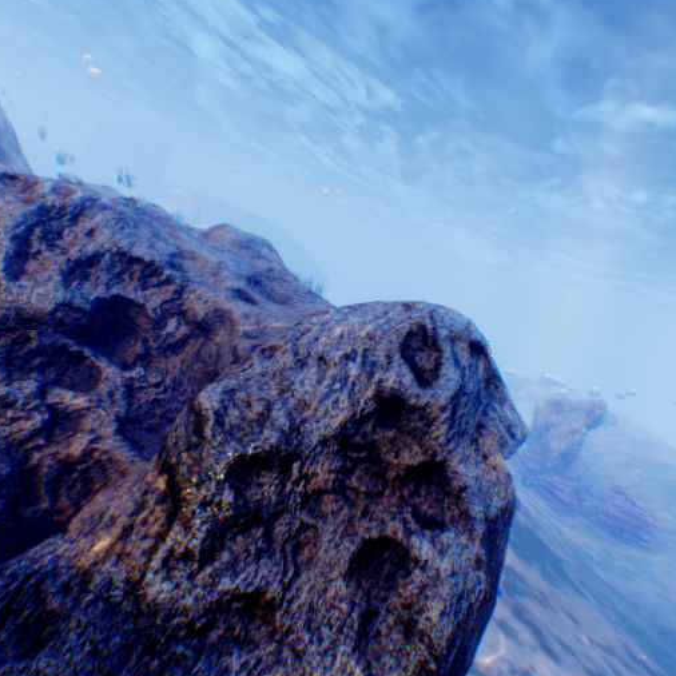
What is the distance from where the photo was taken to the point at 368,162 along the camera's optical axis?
3195 centimetres

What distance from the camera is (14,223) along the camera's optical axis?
2603 mm

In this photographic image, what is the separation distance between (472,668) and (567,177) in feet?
79.2

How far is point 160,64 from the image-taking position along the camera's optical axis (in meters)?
27.0

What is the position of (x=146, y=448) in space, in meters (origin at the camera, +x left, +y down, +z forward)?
(1.19, 0.68, 2.63)

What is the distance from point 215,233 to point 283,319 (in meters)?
1.82

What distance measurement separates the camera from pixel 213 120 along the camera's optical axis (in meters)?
36.0

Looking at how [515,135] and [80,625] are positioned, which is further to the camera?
[515,135]

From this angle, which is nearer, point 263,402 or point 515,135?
point 263,402

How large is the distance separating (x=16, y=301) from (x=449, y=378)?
248 cm

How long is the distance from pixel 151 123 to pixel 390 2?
4172cm

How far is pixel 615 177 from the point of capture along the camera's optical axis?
20.4 metres

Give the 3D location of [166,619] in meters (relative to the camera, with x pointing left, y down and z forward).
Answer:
(0.60, 0.97, 1.49)

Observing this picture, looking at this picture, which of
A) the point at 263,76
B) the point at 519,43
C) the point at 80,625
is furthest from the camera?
the point at 263,76

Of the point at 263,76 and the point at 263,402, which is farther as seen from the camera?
the point at 263,76

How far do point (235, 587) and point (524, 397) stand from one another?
28.4m

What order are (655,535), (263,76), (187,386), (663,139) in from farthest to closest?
(263,76)
(663,139)
(655,535)
(187,386)

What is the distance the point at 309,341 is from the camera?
85.4 inches

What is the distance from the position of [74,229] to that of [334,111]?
82.2 feet

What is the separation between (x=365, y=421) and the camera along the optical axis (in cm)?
200

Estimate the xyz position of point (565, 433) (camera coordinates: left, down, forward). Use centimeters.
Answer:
(-668, 279, 1287)

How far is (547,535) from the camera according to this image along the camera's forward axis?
296 inches

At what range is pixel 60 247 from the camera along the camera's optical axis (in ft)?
8.95
